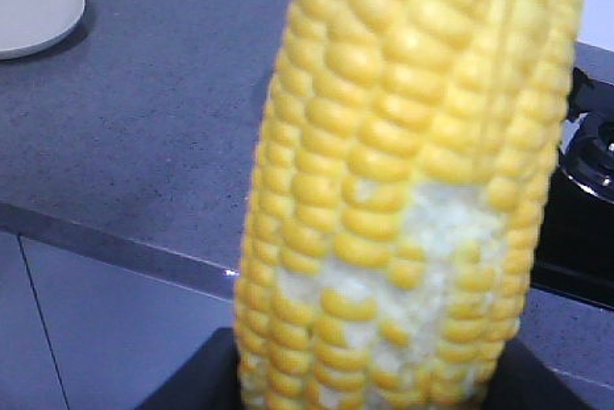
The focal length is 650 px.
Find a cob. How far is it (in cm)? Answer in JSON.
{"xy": [406, 156], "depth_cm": 8.5}
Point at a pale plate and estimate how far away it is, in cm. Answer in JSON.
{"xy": [11, 7], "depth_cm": 72.8}
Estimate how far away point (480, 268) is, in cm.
9.2
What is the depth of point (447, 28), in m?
0.081
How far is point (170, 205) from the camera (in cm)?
59.6
